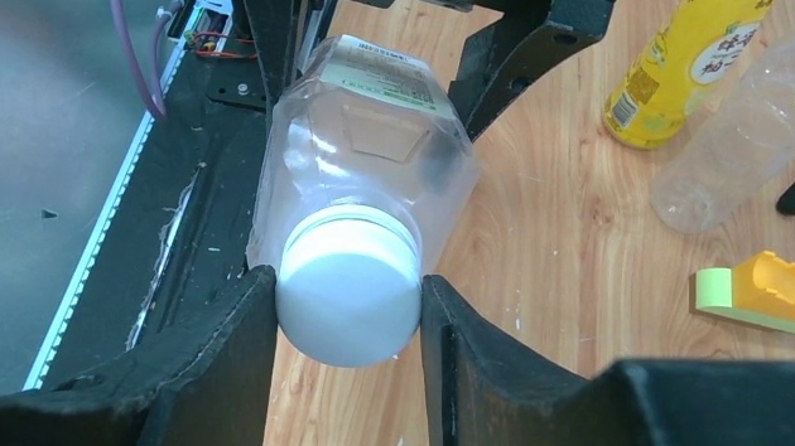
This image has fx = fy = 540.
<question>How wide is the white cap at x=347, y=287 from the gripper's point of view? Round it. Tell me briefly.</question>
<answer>4 cm or so.</answer>
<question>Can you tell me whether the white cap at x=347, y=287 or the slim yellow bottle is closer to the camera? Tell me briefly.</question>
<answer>the white cap</answer>
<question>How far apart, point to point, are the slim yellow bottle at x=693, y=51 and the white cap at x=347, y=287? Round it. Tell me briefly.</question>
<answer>Estimated: 37 cm.</answer>
